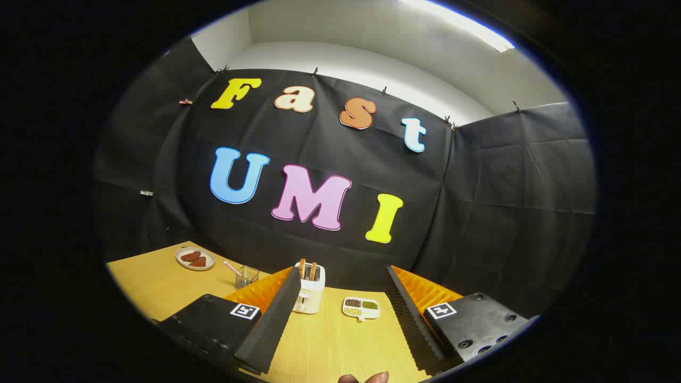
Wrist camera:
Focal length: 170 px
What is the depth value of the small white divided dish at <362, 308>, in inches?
approx. 23.1 inches

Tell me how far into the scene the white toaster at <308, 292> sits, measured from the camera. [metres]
approx. 0.473 metres

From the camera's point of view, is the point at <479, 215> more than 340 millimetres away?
yep

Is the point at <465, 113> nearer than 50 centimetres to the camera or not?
nope

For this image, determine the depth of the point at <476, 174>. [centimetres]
approx. 80.0 centimetres

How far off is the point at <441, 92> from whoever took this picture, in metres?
approx. 1.137 metres

